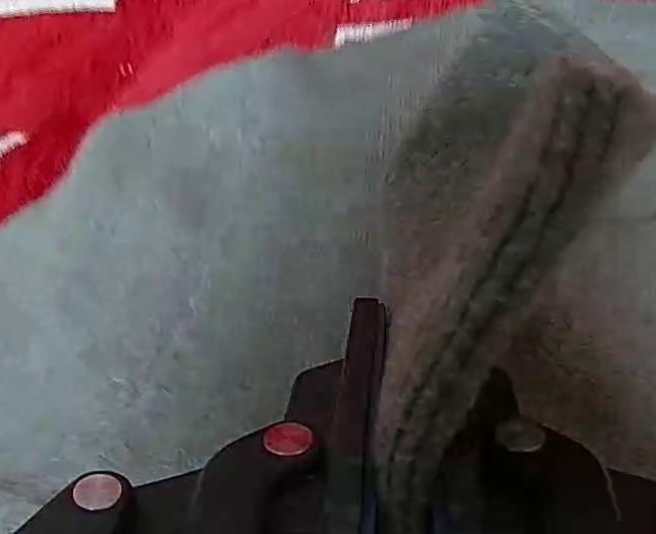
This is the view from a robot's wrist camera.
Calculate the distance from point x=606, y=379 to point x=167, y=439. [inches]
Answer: 4.2 in
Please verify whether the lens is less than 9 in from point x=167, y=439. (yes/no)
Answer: Yes
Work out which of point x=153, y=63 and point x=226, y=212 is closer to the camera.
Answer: Point x=226, y=212
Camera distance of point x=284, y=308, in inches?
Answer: 6.3 in
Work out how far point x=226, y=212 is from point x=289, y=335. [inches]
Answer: 1.8 in
